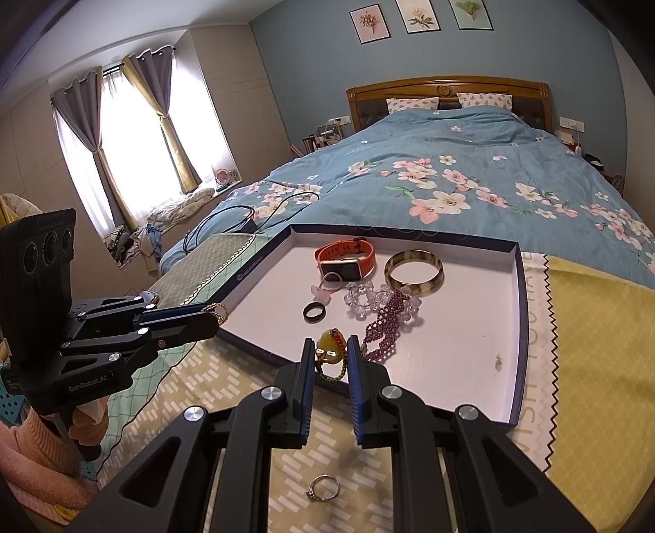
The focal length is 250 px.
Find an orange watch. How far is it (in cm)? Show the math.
Location: (351, 269)
Endpoints: (318, 265), (375, 256)
Size in pixels = √((375 − 318)² + (265 − 256)²) = 58 px
Physical size ≈ 6.1 cm
Depth = focal length × physical size / size in pixels = 250 × 6.1 / 58 = 26.3 cm
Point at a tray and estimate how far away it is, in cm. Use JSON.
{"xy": [465, 348], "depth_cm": 17.2}
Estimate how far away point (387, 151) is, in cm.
83.0
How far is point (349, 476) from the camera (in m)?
0.125
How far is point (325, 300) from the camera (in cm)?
25.4
